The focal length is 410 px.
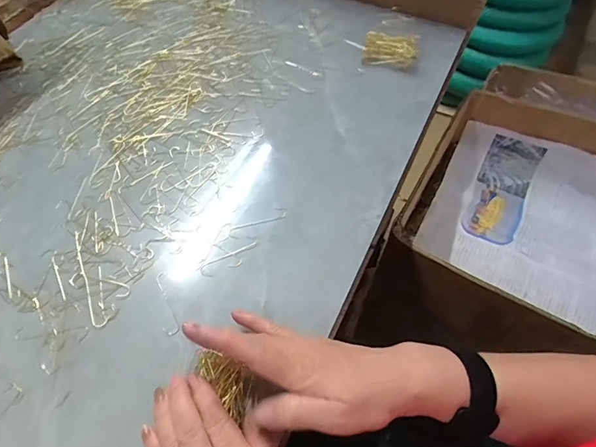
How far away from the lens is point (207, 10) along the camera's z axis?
65.9 centimetres

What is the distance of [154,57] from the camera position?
1.905 feet

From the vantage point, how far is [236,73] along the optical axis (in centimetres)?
57.1

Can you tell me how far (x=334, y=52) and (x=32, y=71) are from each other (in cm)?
42.3

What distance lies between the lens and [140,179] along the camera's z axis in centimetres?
45.8

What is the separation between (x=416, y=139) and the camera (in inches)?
20.18

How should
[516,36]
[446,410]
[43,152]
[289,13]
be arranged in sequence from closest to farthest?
[446,410] < [43,152] < [289,13] < [516,36]

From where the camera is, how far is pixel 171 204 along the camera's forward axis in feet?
1.45

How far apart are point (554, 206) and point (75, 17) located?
837 millimetres

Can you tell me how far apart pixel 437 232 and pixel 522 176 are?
21.6 cm

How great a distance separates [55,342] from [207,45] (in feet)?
1.48

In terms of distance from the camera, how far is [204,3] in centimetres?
66.9

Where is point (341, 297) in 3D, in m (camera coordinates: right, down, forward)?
(0.041, 0.070, 0.388)

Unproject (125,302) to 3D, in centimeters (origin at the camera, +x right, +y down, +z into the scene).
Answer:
(-16.0, 7.4, 37.3)

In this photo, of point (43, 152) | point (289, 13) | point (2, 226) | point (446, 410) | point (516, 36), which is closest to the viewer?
point (446, 410)

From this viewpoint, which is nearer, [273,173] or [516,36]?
[273,173]

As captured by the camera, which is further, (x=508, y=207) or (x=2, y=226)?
(x=508, y=207)

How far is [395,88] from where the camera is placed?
1.837ft

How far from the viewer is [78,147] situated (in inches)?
18.98

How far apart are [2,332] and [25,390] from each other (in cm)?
6.3

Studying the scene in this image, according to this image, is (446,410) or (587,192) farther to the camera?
(587,192)

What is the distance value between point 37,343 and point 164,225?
0.516 feet

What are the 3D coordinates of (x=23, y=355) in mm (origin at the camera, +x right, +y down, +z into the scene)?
(-238, 114, 342)
